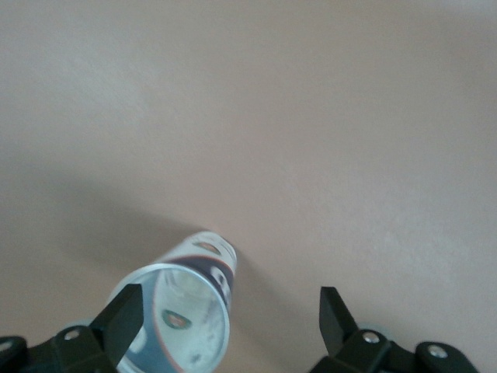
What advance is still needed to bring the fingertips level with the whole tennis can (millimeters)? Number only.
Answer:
25
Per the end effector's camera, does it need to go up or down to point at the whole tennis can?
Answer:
down
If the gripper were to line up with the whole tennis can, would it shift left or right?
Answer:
left
